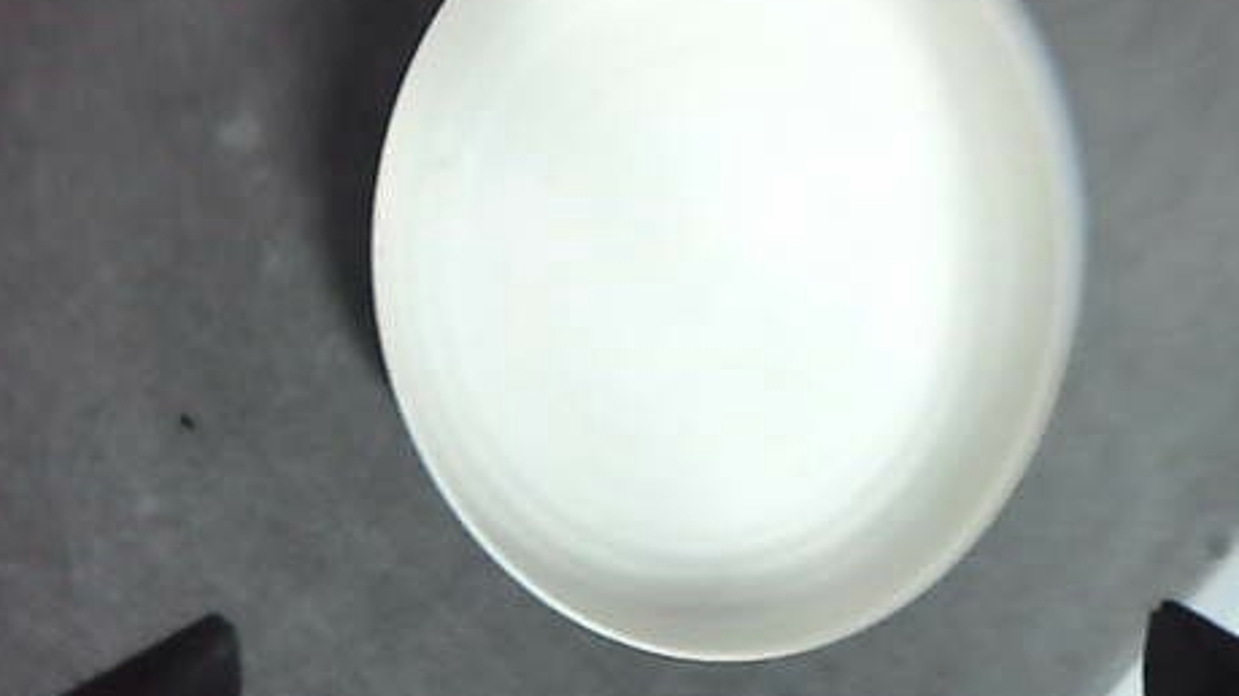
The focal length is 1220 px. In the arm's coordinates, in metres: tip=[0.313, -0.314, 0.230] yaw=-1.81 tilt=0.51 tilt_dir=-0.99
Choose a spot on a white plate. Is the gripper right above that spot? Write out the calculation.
White plate: pixel (727, 219)
Going straight down, the gripper lands at: (435, 480)
Error right in the picture ~ 0.081 m
Error up in the picture ~ 0.067 m
Picture right, in the arm's axes = (cos(yaw), sin(yaw)) = (cos(-1.81), sin(-1.81)) = (-0.237, -0.972)
Picture up, in the arm's axes = (-sin(yaw), cos(yaw)) = (0.972, -0.237)
Move = error right * picture right + error up * picture up = 0.081 * (-0.237, -0.972) + 0.067 * (0.972, -0.237) = (0.046, -0.095) m
New position = tip + move = (0.313, -0.314) + (0.046, -0.095) = (0.359, -0.409) m
Length of the move = sqrt(0.046**2 + (-0.095)**2) = 0.106 m
Lined up (within 0.02 m)? 0.106 >= 0.02, so no
